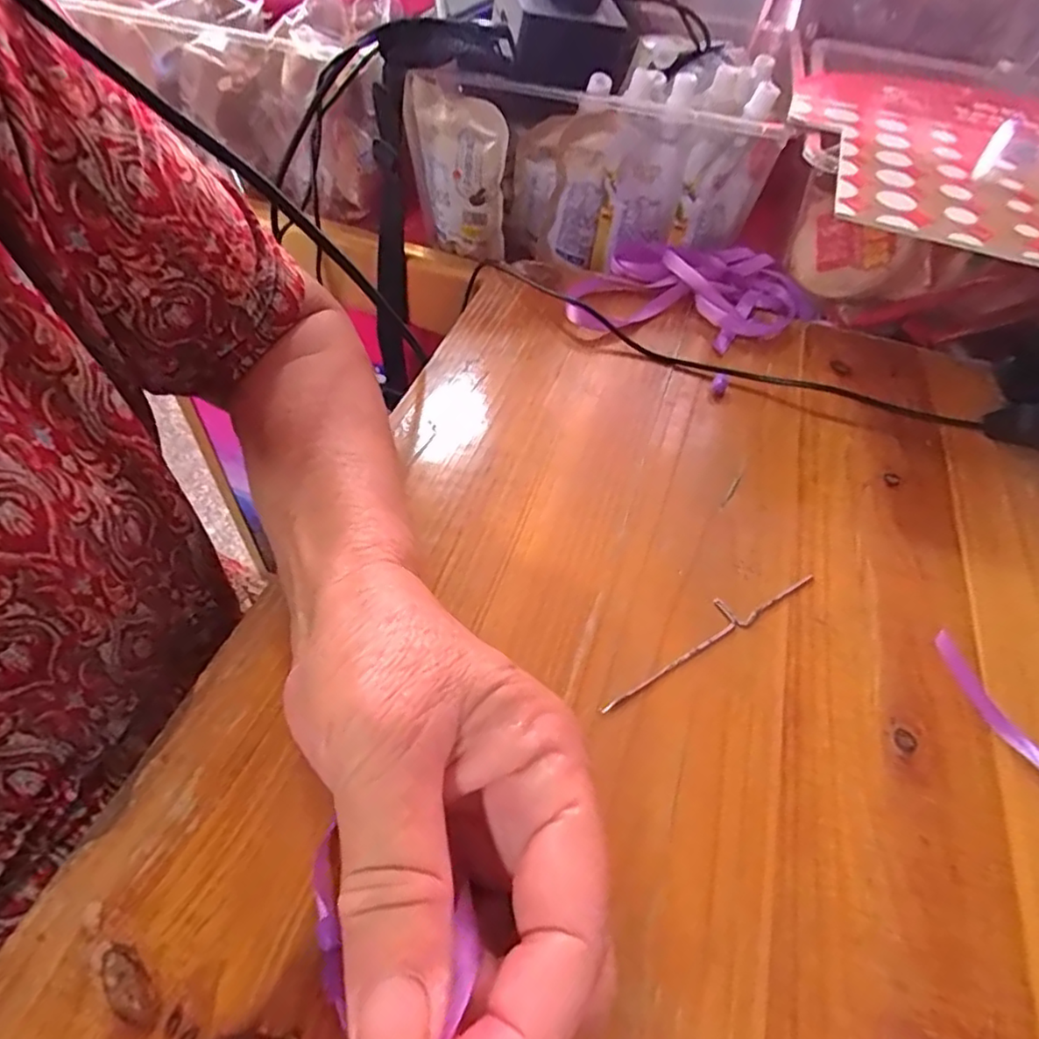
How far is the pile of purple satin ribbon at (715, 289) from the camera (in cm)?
42.6
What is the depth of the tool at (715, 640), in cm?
26.5
